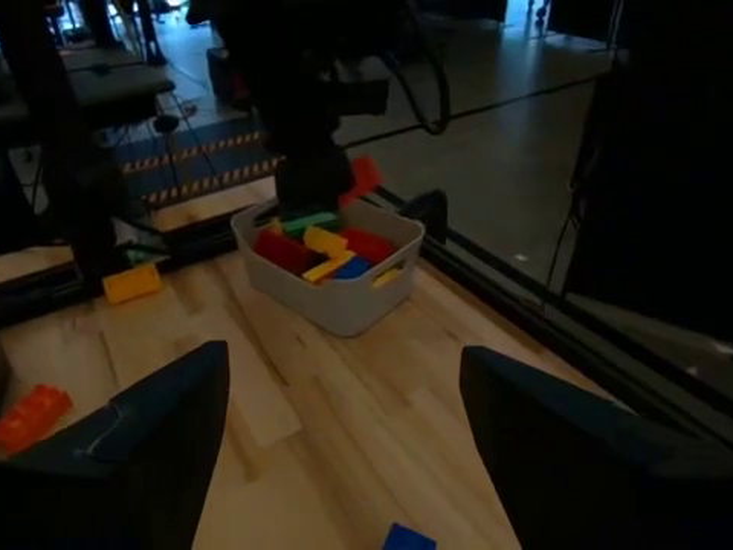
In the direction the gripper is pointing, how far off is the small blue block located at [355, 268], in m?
Around 0.400 m forward.

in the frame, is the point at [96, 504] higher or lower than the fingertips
The point at [96, 504] is lower in the frame.

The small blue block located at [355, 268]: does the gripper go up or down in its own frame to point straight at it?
The gripper should go down.

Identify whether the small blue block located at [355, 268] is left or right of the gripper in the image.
Right, I think.

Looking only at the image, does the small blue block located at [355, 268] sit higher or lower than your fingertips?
In the image, the small blue block located at [355, 268] appears higher than the fingertips.

